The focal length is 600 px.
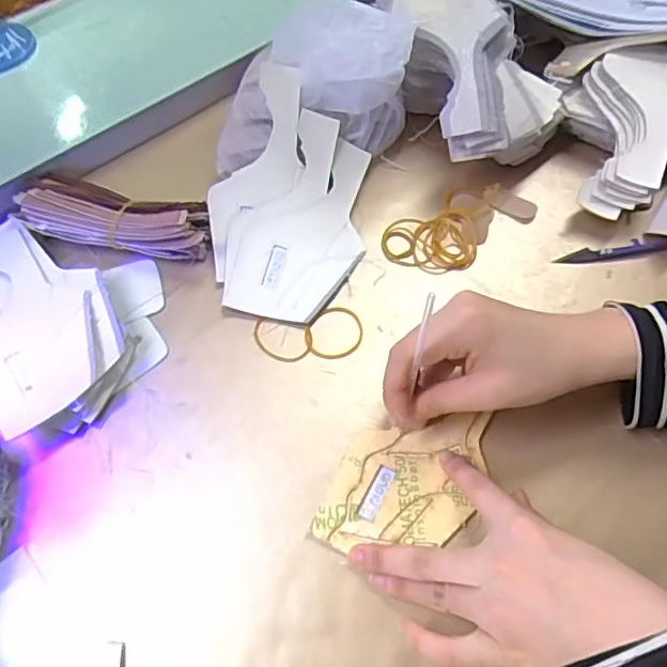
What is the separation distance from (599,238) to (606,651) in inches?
12.14

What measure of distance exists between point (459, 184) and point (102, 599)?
1.275 ft

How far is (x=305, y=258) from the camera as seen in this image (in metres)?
0.450

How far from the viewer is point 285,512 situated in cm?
37.1

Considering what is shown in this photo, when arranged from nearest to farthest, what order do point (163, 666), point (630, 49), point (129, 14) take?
point (163, 666) < point (630, 49) < point (129, 14)

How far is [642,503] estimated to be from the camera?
0.367 m

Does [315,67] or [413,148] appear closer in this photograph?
[315,67]

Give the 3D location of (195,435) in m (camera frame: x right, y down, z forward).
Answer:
(-0.091, 0.067, 0.393)

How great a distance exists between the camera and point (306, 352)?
42.2cm

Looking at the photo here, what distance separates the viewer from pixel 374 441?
384 mm

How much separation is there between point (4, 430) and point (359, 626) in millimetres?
242

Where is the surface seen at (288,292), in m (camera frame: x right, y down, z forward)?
(-0.033, -0.030, 0.437)

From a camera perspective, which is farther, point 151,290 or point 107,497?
point 151,290

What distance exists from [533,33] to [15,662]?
0.631 meters

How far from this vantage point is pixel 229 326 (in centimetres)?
43.2

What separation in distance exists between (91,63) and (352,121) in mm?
268

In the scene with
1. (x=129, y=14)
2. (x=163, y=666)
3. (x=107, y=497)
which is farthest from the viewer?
(x=129, y=14)

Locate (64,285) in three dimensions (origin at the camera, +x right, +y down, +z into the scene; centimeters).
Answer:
(-19.2, -3.4, 42.8)

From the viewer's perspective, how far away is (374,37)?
1.340 ft

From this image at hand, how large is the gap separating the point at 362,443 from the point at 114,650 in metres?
0.185

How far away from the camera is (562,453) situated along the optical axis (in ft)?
1.255

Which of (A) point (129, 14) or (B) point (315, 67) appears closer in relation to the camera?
(B) point (315, 67)

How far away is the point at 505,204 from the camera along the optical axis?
0.473m
